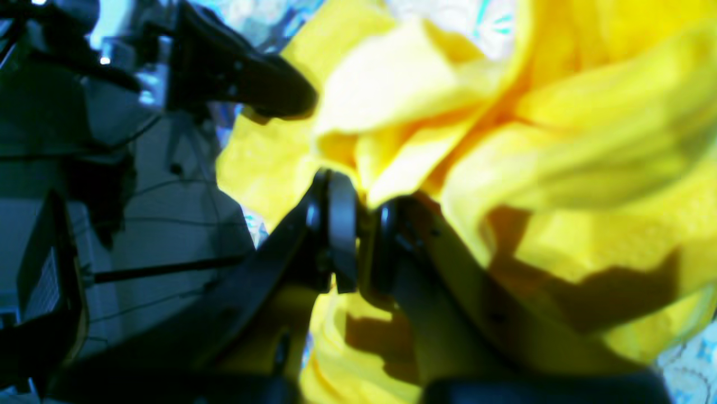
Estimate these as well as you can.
Q: distance between the spot at [343, 212] and the spot at [482, 18], in mm? Answer: 176
Q: distance between the spot at [192, 135] and the spot at [71, 350], in mm? Answer: 1320
Q: distance between the spot at [58, 292] and the spot at [60, 243], in mm? Answer: 103
depth of the spot at [343, 212]
Use mm. Answer: 92
Is the spot at [707, 386] further back in the scene than the spot at [60, 243]? True or false? Answer: false
